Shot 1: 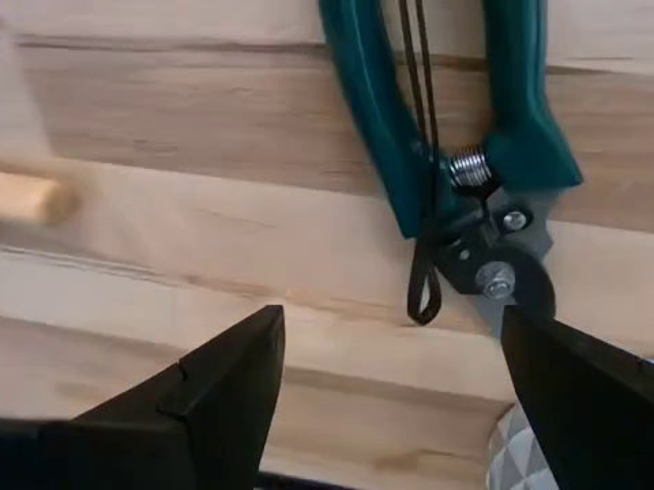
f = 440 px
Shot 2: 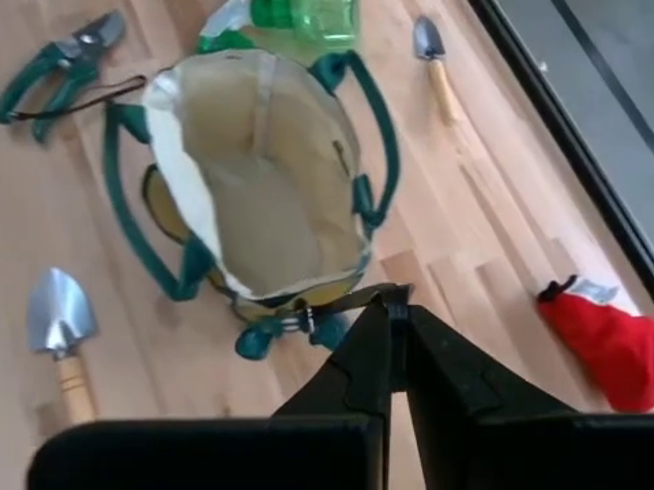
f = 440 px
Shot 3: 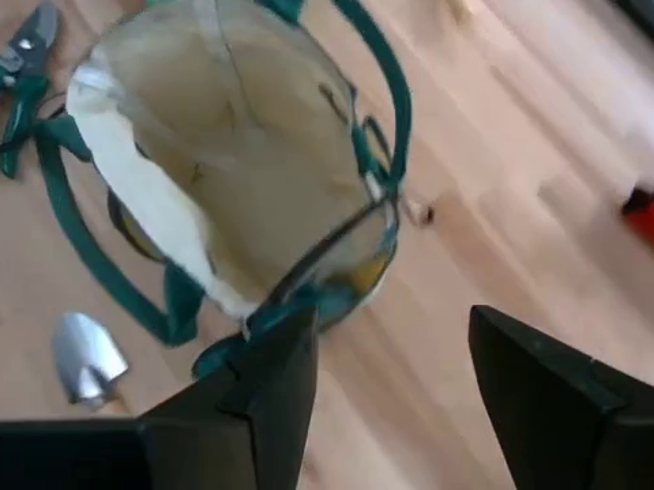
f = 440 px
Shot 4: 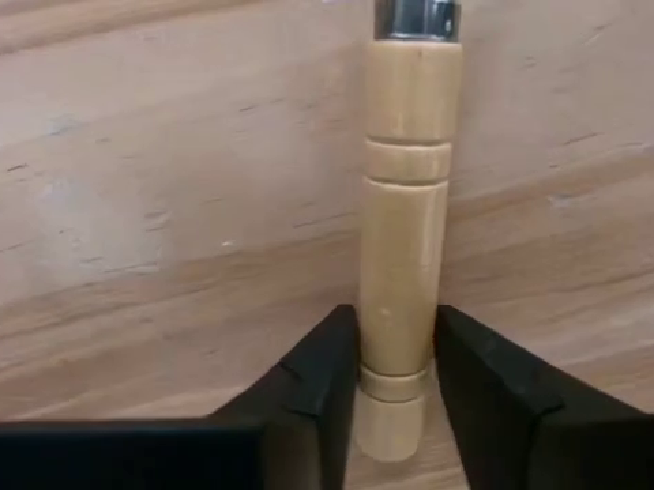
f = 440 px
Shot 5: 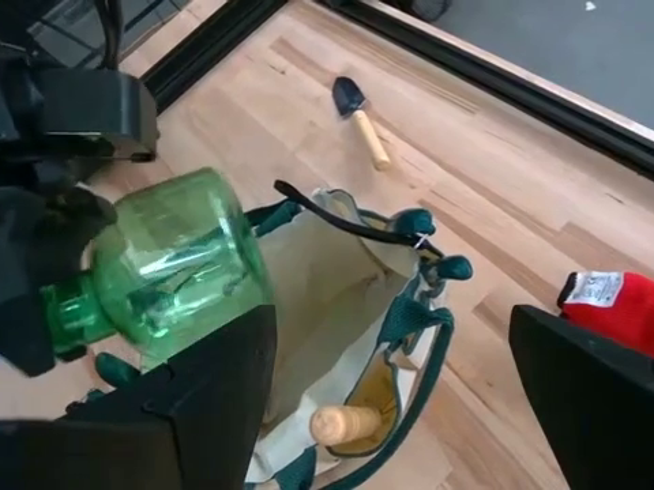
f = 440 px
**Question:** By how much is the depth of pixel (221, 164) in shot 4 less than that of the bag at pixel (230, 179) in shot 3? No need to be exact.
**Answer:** 27 centimeters

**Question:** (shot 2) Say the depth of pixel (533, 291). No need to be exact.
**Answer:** approx. 45 centimeters

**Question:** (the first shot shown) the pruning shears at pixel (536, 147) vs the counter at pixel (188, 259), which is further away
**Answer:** the counter

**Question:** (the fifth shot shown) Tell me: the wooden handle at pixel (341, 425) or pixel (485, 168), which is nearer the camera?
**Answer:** the wooden handle at pixel (341, 425)

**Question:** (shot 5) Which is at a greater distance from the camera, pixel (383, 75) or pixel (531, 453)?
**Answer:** pixel (383, 75)

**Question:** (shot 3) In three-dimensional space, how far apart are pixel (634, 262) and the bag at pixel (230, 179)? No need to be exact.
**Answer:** approx. 34 centimeters

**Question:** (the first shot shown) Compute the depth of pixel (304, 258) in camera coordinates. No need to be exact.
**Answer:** approx. 15 centimeters

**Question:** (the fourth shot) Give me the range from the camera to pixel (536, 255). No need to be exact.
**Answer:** approx. 11 centimeters

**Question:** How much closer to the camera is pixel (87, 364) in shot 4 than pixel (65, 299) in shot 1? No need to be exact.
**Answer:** 6 centimeters

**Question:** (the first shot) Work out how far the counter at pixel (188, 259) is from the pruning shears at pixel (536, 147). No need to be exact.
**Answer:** approx. 12 centimeters

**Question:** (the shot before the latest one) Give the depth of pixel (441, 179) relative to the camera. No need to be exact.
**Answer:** approx. 9 centimeters

